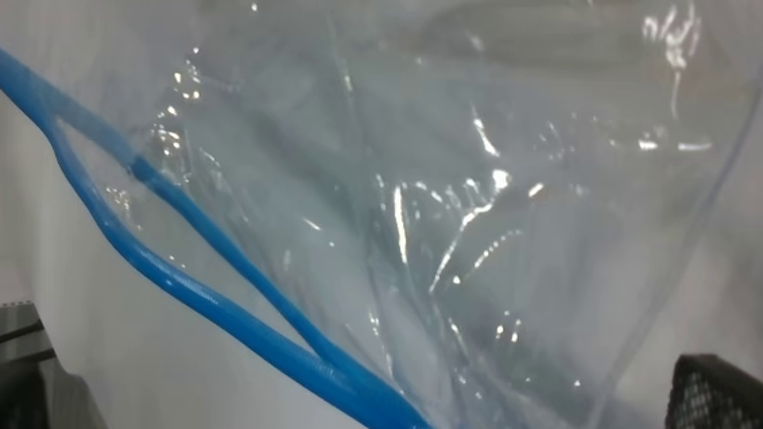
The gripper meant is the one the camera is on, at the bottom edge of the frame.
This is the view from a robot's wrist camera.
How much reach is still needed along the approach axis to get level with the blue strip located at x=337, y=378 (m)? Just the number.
0.064
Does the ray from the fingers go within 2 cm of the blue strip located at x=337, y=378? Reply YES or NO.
NO
